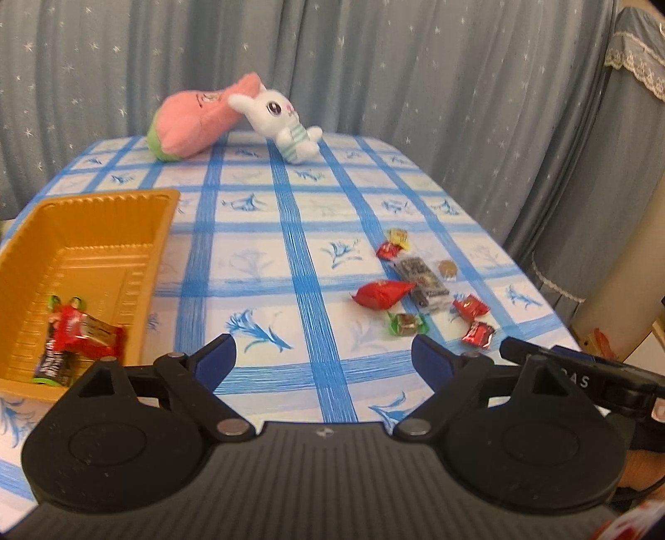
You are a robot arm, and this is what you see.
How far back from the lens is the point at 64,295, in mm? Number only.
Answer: 258
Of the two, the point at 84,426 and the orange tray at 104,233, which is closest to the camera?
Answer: point at 84,426
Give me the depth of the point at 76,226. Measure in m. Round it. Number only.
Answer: 0.30
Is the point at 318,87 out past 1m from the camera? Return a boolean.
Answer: false
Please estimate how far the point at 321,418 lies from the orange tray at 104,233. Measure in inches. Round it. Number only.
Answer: 13
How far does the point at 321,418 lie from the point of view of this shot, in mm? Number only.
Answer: 225
